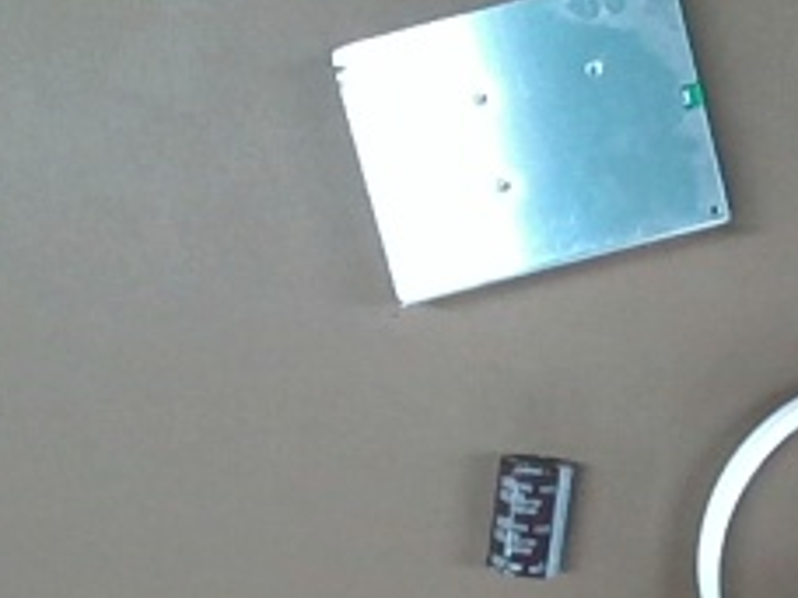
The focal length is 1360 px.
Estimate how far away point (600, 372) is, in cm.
56.2
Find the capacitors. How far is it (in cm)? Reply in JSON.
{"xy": [537, 515], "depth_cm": 54.2}
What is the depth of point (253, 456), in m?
0.57
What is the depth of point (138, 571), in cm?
57.8
